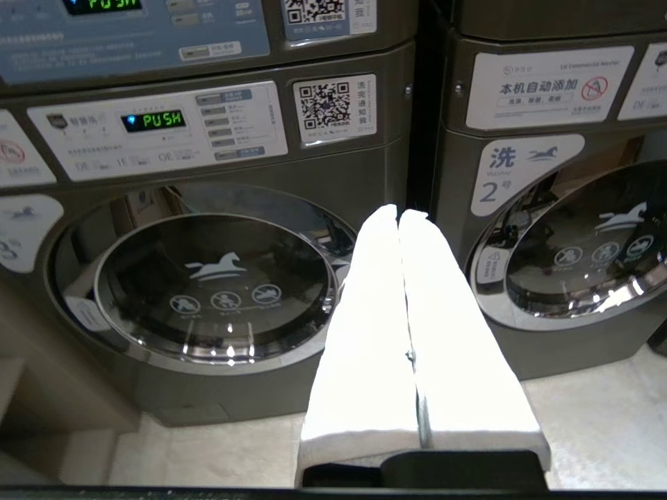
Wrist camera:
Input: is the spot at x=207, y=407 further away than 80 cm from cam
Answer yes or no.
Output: yes
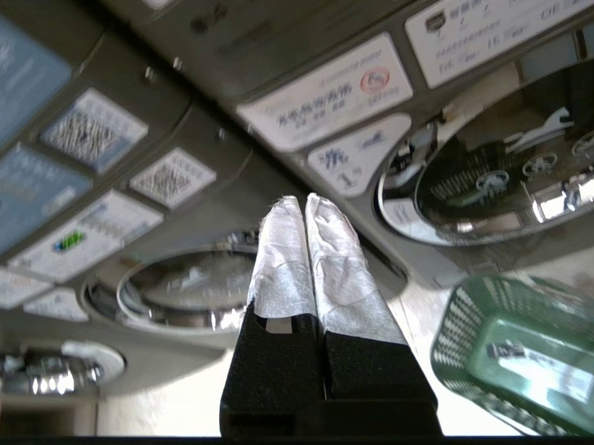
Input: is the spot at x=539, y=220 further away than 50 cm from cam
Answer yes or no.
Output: yes
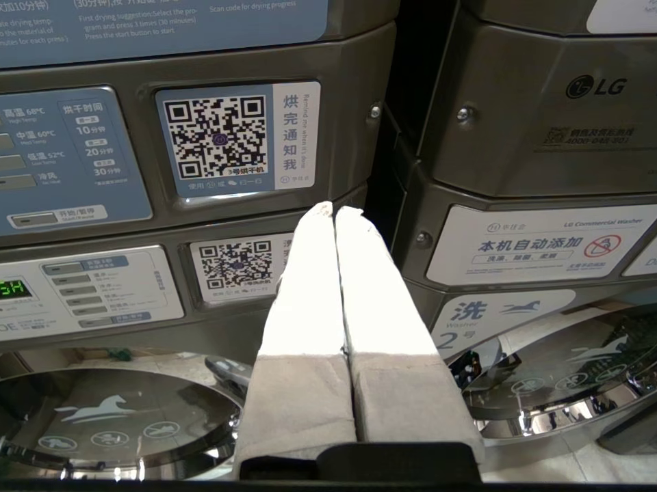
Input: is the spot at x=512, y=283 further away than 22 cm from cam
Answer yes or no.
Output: yes
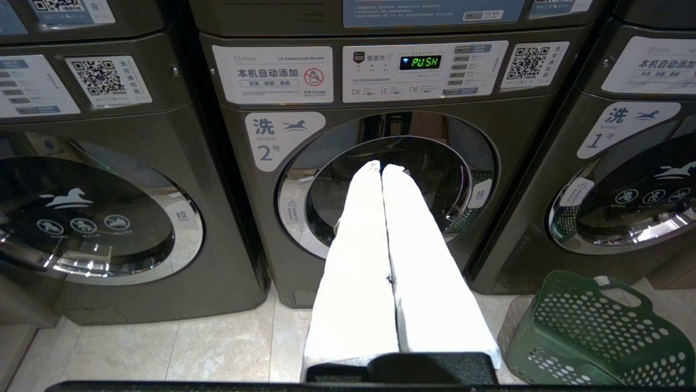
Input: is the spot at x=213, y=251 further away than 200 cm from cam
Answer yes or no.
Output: no
